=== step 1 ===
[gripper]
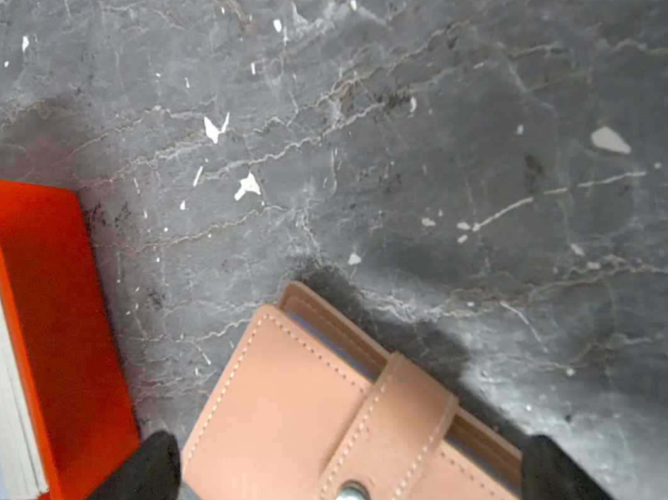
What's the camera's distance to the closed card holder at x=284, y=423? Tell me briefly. Roughly 0.131m.
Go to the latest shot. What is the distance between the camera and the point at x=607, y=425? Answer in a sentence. I'd estimate 0.113m.
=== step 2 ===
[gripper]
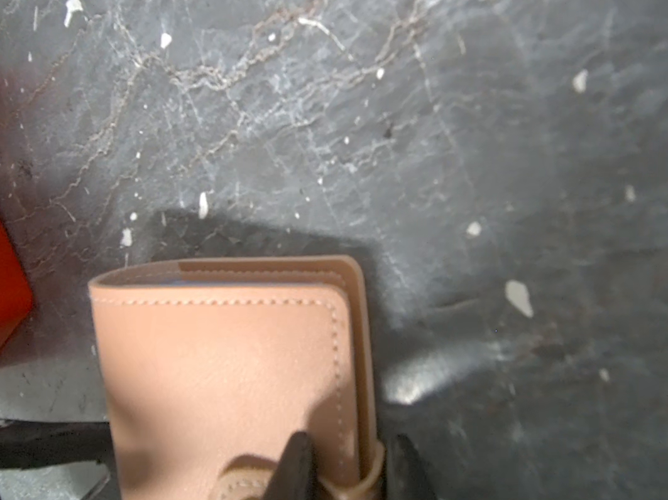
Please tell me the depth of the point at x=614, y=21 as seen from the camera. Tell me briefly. 0.065m.
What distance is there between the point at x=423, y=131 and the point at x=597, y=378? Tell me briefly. Roughly 0.054m.
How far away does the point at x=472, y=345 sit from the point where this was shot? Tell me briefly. About 0.088m from the camera.
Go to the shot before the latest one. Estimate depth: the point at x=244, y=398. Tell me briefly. About 0.136m from the camera.
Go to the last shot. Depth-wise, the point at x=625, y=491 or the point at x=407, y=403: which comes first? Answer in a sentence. The point at x=625, y=491 is nearer.
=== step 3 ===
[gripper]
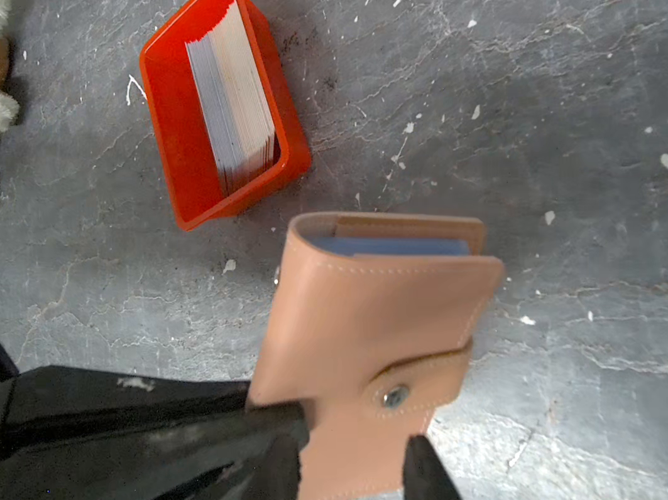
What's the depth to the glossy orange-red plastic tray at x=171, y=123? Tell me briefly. Maybe 0.289m.
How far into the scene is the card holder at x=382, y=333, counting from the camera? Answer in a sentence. The depth is 0.130m.
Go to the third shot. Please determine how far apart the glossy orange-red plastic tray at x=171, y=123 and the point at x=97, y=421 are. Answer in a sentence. I'd say 0.210m.
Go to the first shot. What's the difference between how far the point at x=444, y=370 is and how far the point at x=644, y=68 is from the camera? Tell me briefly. 0.033m behind.
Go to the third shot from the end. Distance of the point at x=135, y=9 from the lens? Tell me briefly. 0.161m or so.
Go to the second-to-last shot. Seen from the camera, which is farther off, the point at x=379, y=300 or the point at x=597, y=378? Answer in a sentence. The point at x=379, y=300, it's more distant.
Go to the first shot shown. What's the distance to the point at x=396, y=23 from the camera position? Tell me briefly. 0.120m or so.
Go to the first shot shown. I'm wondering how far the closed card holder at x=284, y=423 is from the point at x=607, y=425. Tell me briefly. Approximately 0.089m.
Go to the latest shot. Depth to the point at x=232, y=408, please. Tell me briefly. Roughly 0.138m.
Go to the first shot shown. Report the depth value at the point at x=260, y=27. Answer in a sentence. The depth is 0.139m.
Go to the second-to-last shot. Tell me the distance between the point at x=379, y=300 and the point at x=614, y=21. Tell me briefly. approx 0.067m
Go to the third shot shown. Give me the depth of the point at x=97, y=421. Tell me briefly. Somewhere near 0.128m.
